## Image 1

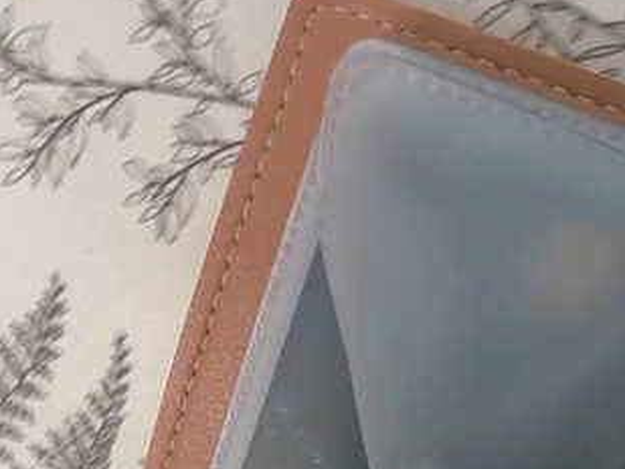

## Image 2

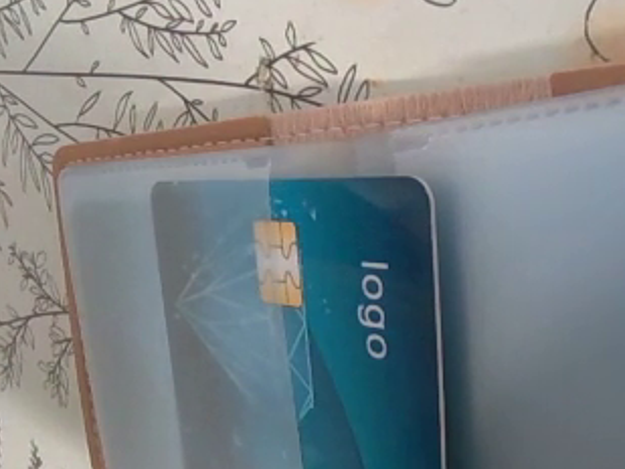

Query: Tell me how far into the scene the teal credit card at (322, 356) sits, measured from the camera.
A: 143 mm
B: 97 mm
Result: B
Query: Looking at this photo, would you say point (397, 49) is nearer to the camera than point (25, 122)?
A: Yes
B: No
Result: A
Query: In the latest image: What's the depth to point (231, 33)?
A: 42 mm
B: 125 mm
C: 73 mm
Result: B
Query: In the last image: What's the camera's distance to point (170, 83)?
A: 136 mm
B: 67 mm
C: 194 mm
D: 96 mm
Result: A
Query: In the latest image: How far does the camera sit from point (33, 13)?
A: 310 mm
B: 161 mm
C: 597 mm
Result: B
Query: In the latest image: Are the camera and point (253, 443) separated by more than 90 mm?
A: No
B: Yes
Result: B
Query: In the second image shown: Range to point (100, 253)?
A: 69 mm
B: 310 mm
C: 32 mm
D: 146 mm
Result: D
